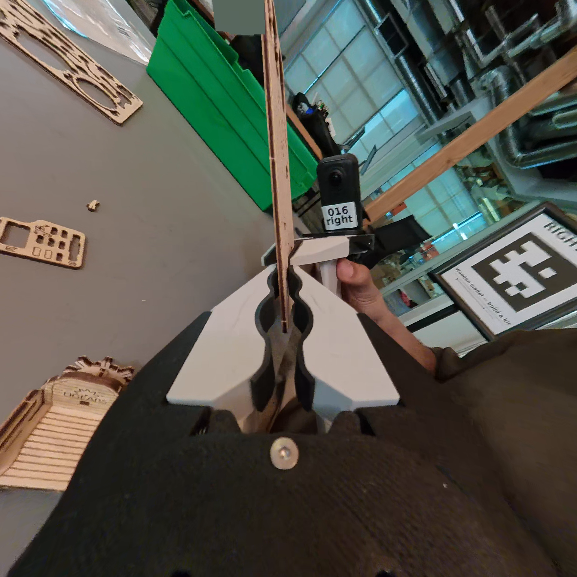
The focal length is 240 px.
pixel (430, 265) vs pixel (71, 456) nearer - Pixel (71, 456).
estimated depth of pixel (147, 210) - 21.1cm.
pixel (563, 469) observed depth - 15.3cm.
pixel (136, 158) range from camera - 23.8cm.
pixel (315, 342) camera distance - 8.2cm.
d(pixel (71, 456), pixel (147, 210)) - 18.4cm.
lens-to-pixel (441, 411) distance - 6.2cm.
